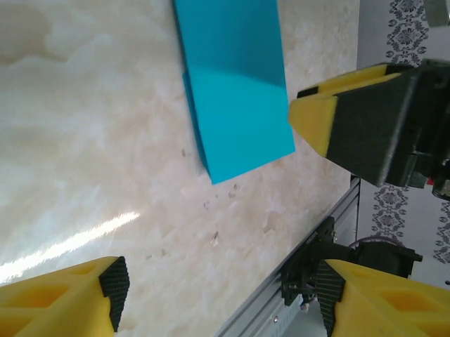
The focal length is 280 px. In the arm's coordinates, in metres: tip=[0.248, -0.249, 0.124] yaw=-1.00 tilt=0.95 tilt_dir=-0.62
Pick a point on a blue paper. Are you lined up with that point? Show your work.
Blue paper: at (235, 82)
Where the gripper would land if lowered vertically: (73, 210)
Gap right in the image: about 0.132 m
Gap up in the image: about 0.087 m
Image right, in the arm's axes = (cos(yaw), sin(yaw)) = (cos(-1.00), sin(-1.00)) = (0.540, -0.841)
Image up, in the arm's axes = (-sin(yaw), cos(yaw)) = (0.841, 0.540)
Move = gap right * image right + gap up * image up = 0.132 * (0.540, -0.841) + 0.087 * (0.841, 0.540) = (0.144, -0.064) m
New position = tip + move = (0.248, -0.249) + (0.144, -0.064) = (0.392, -0.313) m
Length of the move = sqrt(0.144^2 + (-0.064)^2) = 0.158 m
Lined up (within 0.02 m)? 0.158 >= 0.02, so no
